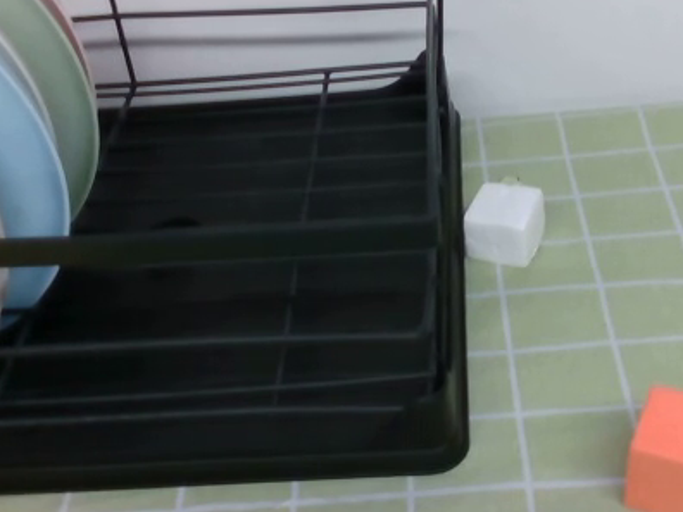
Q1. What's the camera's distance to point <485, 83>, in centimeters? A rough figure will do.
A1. 72 cm or so.

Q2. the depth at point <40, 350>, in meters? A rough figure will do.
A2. That's 0.47 m.

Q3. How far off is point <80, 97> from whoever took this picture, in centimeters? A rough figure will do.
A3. Somewhere near 52 cm.

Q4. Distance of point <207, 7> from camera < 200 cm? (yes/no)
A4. yes

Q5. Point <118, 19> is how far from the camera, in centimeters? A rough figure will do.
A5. 70 cm.

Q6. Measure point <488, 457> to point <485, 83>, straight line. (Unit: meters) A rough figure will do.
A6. Roughly 0.33 m in a straight line.

